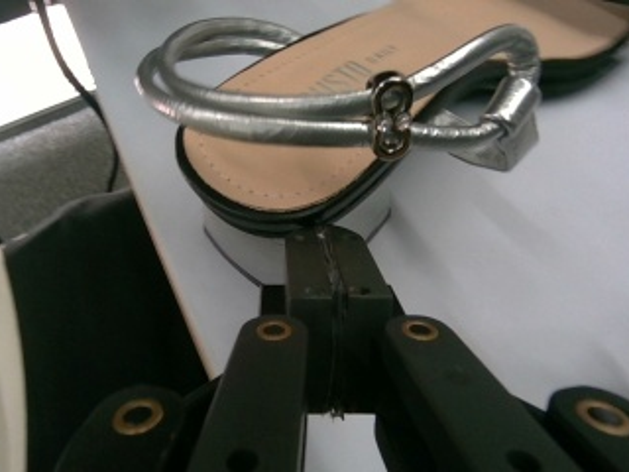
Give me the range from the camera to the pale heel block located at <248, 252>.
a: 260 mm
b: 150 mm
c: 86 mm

b: 150 mm

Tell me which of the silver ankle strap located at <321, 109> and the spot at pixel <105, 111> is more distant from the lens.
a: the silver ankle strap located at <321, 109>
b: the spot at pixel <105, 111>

b: the spot at pixel <105, 111>

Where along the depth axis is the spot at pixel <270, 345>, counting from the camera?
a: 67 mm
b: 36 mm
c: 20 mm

a: 67 mm

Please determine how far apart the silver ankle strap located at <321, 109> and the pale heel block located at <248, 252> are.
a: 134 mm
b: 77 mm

b: 77 mm

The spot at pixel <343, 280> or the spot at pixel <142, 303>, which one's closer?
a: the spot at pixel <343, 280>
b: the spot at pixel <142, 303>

a: the spot at pixel <343, 280>

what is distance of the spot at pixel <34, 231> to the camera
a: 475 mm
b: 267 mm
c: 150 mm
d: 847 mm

b: 267 mm

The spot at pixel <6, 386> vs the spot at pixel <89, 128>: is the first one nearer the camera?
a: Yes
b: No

a: Yes

